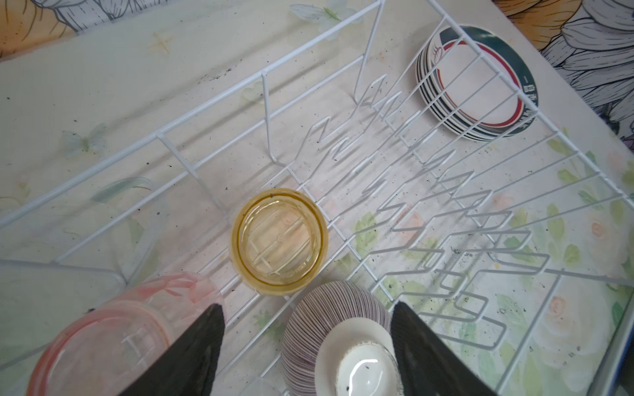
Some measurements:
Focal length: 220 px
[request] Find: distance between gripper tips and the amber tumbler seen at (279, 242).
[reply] 160 millimetres
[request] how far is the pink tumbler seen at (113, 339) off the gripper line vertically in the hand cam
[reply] down 28 millimetres
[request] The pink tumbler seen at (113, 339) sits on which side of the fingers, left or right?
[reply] left
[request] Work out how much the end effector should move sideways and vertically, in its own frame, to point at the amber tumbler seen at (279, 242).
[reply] left 31 millimetres / down 73 millimetres
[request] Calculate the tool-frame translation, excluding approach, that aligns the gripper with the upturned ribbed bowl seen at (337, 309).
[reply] right 26 millimetres / down 77 millimetres
